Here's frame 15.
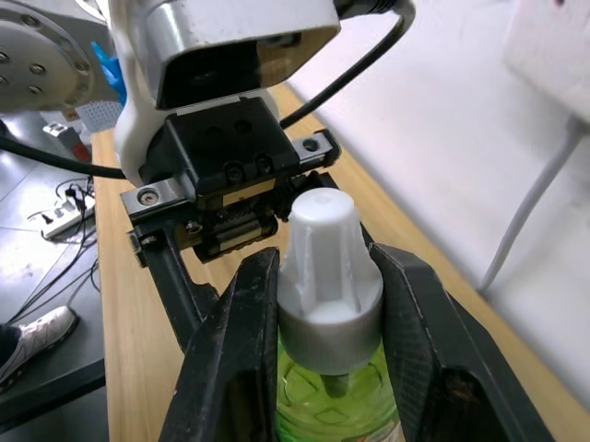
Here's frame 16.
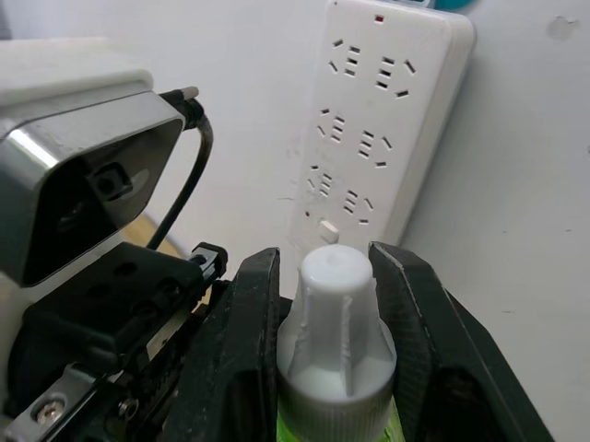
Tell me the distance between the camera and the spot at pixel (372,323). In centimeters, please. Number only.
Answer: 7.4
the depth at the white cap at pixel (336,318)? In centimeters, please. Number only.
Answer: 7.0
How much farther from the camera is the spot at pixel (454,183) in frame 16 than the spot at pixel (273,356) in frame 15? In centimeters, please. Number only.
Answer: 14.9
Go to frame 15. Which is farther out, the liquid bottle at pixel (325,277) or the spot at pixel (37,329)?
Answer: spot at pixel (37,329)
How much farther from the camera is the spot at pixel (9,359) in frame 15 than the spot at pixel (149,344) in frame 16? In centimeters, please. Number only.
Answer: 76.7
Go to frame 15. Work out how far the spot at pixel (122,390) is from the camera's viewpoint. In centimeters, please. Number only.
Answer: 26.3
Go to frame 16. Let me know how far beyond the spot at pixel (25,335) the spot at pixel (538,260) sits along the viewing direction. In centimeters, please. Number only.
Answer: 9.4
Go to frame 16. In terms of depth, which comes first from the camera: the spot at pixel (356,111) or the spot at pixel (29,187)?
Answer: spot at pixel (29,187)
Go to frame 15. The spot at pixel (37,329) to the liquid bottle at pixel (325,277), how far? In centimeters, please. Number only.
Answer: 111.6
